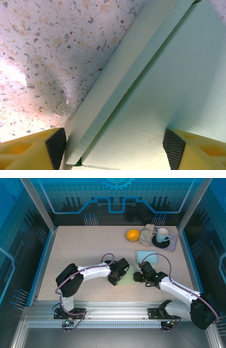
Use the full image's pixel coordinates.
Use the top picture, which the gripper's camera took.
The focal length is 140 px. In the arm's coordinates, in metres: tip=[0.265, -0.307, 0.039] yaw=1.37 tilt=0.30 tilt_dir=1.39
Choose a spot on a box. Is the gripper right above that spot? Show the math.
Box: at (155, 88)
Going straight down, the gripper lands at: (114, 135)
Gap right in the picture ~ 0.021 m
Gap up in the picture ~ 0.037 m
Picture right, in the arm's axes = (cos(yaw), sin(yaw)) = (cos(1.37), sin(1.37)) = (0.199, 0.980)
Picture up, in the arm's axes = (-sin(yaw), cos(yaw)) = (-0.980, 0.199)
Move = gap right * picture right + gap up * picture up = 0.021 * (0.199, 0.980) + 0.037 * (-0.980, 0.199) = (-0.032, 0.028) m
New position = tip + move = (0.265, -0.307) + (-0.032, 0.028) = (0.233, -0.279) m
Length of the move = sqrt((-0.032)**2 + 0.028**2) = 0.043 m
Lined up (within 0.02 m)? 0.043 >= 0.02, so no
